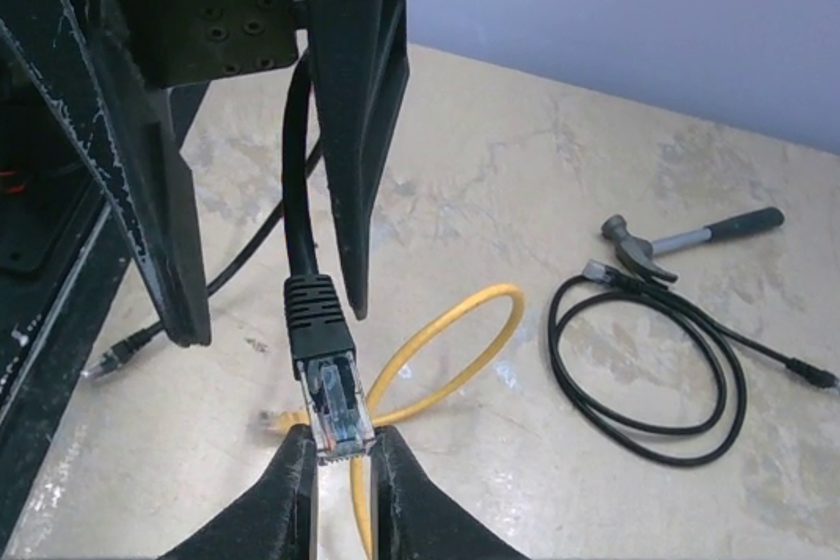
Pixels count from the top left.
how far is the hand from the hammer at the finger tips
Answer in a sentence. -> The distance separating the hammer from the fingertips is 41.4 centimeters.
